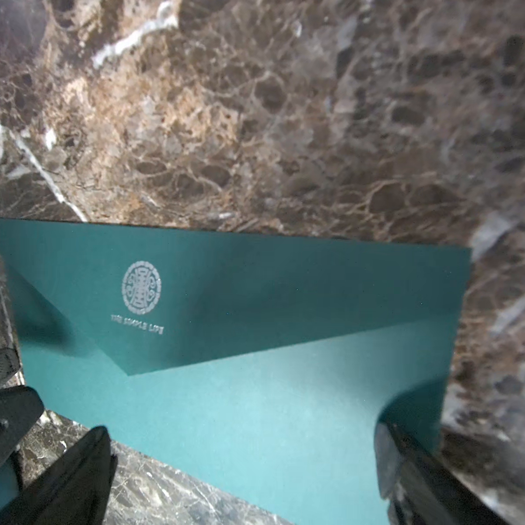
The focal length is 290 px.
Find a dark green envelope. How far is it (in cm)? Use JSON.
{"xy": [239, 348], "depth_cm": 11.2}
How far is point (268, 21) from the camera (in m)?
0.088
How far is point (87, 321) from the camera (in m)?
0.136
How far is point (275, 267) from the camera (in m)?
0.102
